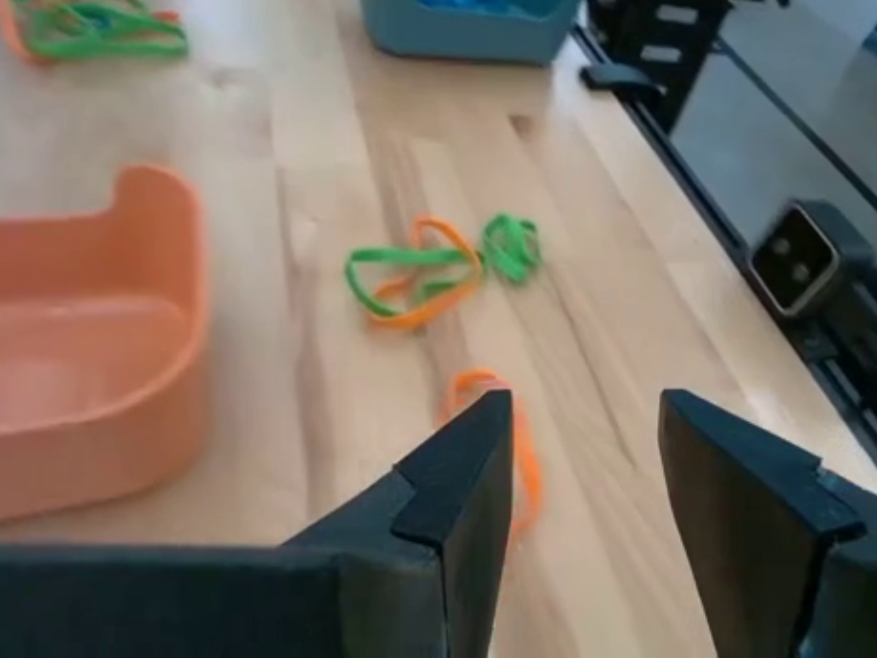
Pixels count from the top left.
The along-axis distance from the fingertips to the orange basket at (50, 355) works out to 3.9 in.
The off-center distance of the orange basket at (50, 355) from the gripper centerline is 7.0 in to the left.
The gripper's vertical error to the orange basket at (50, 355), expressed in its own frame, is 1.1 in down.
